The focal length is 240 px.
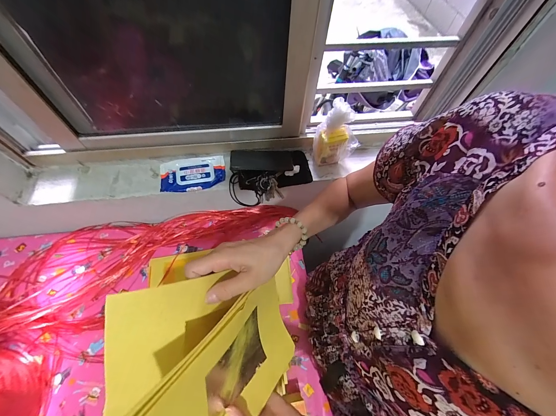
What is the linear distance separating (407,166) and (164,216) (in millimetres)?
681

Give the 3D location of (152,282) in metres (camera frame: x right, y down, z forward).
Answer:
(-0.340, 0.202, 0.646)

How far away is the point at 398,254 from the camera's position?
0.248 m

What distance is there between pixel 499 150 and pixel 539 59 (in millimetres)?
527

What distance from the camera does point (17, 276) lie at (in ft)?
2.051

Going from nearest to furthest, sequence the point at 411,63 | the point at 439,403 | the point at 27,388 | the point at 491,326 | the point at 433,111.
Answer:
the point at 491,326 → the point at 439,403 → the point at 27,388 → the point at 433,111 → the point at 411,63

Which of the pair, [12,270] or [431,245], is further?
[12,270]

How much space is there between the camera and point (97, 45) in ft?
4.198

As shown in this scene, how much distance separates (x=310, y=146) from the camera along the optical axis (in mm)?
687

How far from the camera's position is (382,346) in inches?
9.90

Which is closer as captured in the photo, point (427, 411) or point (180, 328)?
point (427, 411)

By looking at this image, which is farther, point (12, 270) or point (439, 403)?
point (12, 270)

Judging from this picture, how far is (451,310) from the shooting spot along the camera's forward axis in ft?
0.627

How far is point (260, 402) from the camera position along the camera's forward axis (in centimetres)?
30.8

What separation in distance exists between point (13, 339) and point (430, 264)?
2.874ft

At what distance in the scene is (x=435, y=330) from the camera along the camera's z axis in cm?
21.0

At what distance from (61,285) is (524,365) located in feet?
2.854

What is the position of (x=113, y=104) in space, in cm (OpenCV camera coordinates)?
(-65.1, -40.9, 94.7)

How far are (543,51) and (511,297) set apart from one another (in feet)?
2.066

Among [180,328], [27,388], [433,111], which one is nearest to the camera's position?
[180,328]

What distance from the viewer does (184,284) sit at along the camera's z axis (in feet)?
0.860

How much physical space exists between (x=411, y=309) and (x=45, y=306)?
2.584 feet

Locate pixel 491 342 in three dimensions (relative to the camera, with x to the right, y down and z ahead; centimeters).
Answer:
(14.4, 9.1, 16.2)
